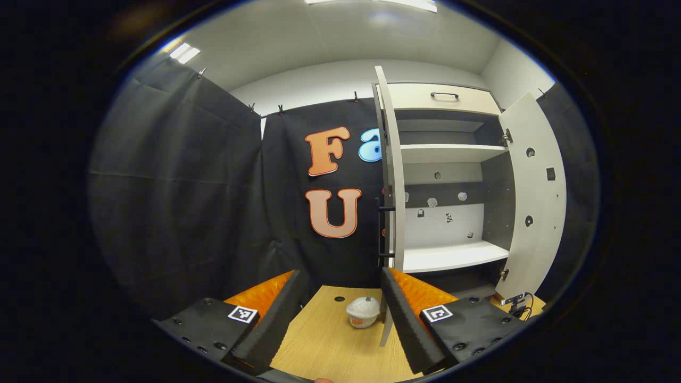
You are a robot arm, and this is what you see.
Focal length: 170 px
Estimate, in the real 3D scene, the distance from the surface at x=242, y=271 to the surface at x=344, y=105.
Answer:
120.5cm.
In terms of distance from the camera, does the surface at x=263, y=149 exceed the surface at x=222, y=103?
Answer:
Yes.
Does the camera see the surface at x=206, y=263 at a greater distance than the surface at x=344, y=105?
Answer:
No.
